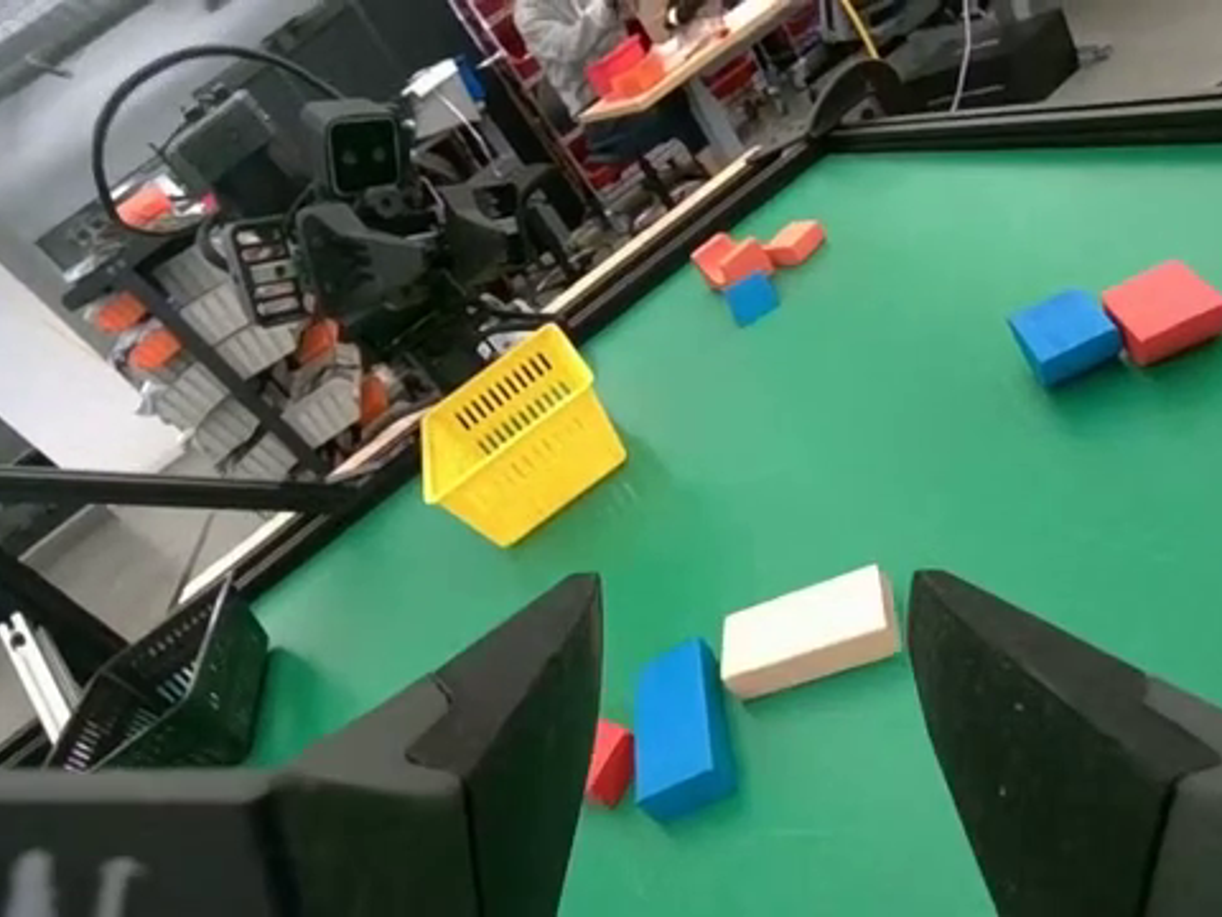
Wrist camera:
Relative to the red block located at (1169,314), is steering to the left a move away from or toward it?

away from

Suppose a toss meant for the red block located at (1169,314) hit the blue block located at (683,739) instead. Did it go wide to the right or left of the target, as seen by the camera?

left

